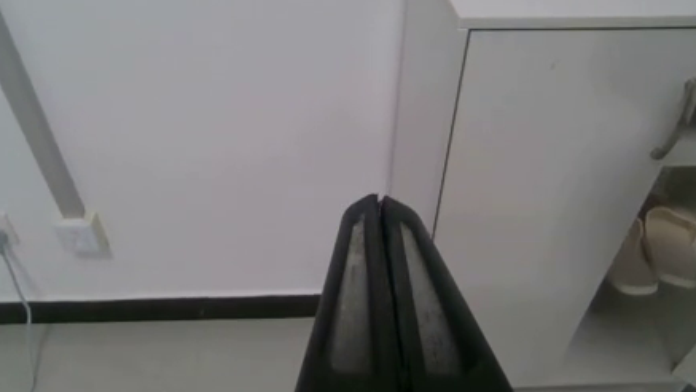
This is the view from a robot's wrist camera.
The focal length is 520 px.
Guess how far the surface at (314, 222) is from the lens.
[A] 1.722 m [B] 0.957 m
B
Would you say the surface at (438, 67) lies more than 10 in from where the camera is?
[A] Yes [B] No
A
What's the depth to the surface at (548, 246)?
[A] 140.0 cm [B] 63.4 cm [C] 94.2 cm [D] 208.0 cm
B
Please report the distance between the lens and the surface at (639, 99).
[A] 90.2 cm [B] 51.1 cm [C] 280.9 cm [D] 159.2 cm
B
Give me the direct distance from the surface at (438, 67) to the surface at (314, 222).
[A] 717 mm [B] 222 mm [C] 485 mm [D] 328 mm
C
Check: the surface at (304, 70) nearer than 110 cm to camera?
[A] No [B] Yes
B
